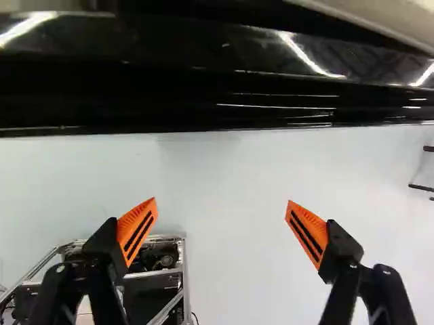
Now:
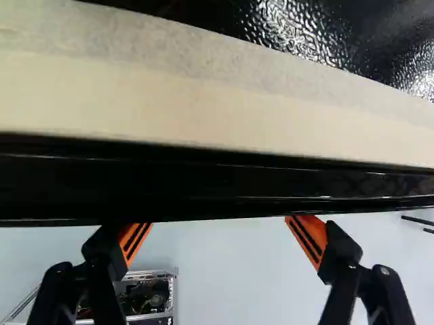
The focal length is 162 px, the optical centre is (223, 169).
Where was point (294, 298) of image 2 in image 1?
[297, 261]
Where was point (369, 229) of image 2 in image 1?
[375, 197]
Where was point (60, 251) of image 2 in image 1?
[71, 218]
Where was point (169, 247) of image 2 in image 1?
[176, 214]
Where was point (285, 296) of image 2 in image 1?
[288, 259]
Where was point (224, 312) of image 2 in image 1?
[231, 272]
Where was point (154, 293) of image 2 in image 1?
[165, 254]
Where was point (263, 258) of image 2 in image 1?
[267, 224]
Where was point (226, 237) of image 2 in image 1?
[231, 204]
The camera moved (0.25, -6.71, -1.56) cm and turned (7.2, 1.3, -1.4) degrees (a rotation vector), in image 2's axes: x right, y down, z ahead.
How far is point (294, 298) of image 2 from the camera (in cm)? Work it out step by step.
Match in image 1: (297, 261)
Lens distortion: small
With the camera's turn undone = (297, 261) rotated by (-7.2, -1.3, 1.4) degrees = (296, 291)
Shift in y = 291 - 298 = -7 px, too small to triangulate
Estimated depth ≈ 106.2 cm
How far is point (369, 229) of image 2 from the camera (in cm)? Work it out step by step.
Match in image 1: (375, 197)
Lens distortion: small
With the camera's turn undone = (375, 197) rotated by (-7.2, -1.3, 1.4) degrees = (372, 221)
Shift in y = 221 - 229 = -8 px, too small to triangulate
Estimated depth ≈ 123.0 cm
